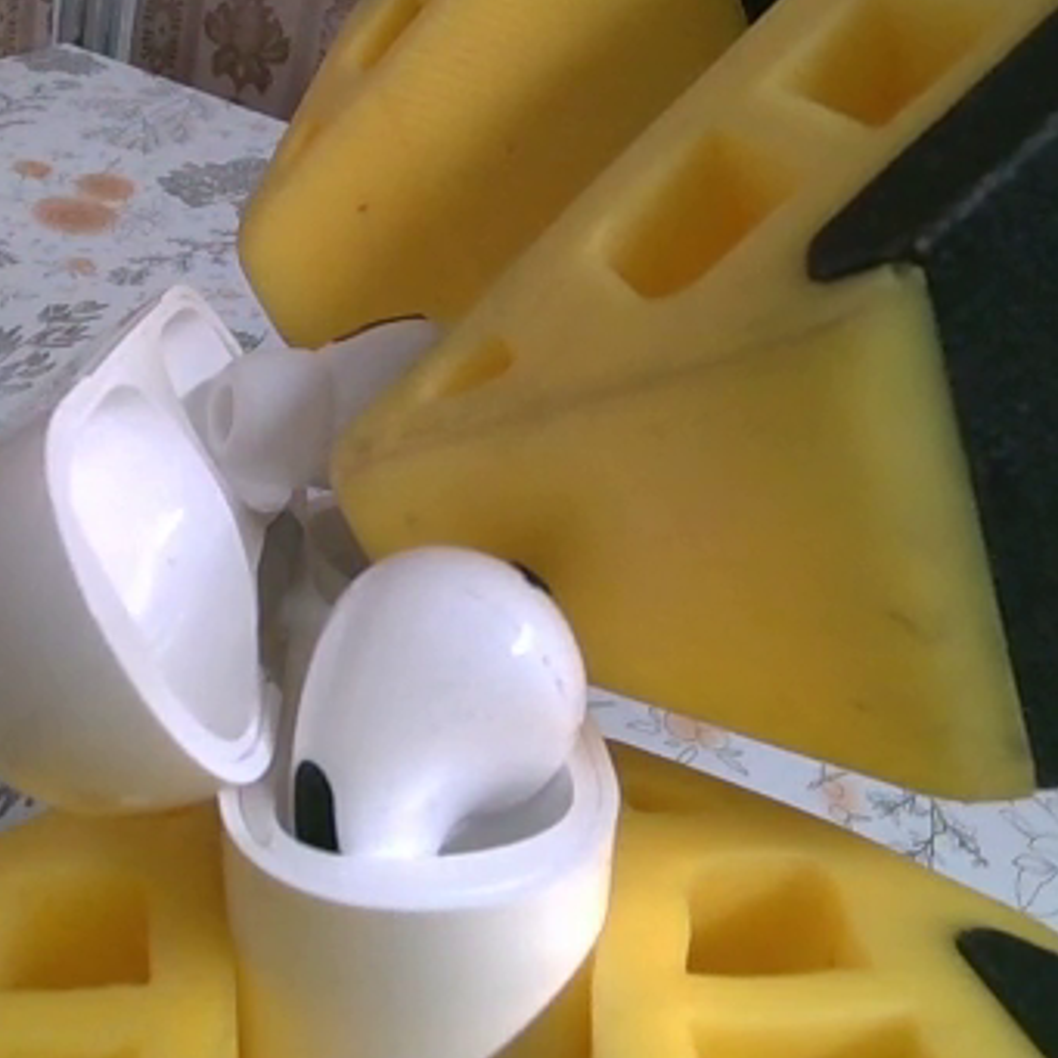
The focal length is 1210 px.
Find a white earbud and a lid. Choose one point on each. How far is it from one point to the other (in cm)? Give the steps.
White earbud: at (442, 708), depth ≈ 6.6 cm
Lid: at (88, 606), depth ≈ 6.6 cm
Offset across the image ≈ 2.0 cm
Depth offset = 6.6 − 6.6 = 0.0 cm
Total distance = √(offset across the image² + depth offset²) = √(2.0² + 0.0²) = 2.0 cm
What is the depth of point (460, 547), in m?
0.073
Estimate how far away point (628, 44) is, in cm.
11.6
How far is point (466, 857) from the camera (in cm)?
6.5
